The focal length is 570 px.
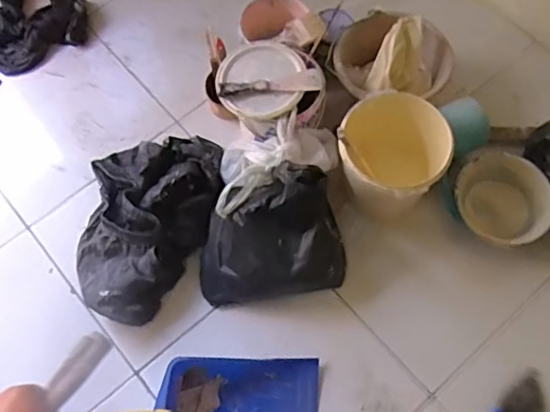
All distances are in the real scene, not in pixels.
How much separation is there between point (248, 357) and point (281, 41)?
25.35 inches

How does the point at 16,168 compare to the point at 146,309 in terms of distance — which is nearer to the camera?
the point at 146,309

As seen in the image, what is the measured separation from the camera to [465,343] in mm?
1099

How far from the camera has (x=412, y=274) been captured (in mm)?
1146

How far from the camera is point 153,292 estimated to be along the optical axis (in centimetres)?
114.4

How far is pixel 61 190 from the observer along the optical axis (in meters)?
1.31

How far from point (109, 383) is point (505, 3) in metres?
1.36

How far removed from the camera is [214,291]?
3.734 feet

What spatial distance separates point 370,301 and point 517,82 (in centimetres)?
63.6

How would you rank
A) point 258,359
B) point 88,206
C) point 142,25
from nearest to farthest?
point 258,359
point 88,206
point 142,25

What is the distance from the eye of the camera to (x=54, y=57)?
137.8 centimetres

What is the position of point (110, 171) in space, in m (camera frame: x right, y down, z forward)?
(-0.349, -0.073, 1.212)

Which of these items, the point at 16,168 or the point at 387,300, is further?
the point at 16,168

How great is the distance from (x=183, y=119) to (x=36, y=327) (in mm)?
543

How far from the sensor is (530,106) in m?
1.32

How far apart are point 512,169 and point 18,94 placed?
3.685 ft

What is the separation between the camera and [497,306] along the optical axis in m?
1.11

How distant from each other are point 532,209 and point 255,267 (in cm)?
56.9

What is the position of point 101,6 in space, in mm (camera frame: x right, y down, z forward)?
(-431, -499, 1424)

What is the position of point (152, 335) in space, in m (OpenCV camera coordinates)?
(-0.243, 0.259, 1.137)

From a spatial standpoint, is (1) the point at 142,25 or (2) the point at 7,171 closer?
(2) the point at 7,171

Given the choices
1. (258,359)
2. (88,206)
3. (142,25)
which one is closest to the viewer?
(258,359)

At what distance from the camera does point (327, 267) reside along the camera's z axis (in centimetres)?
111.8
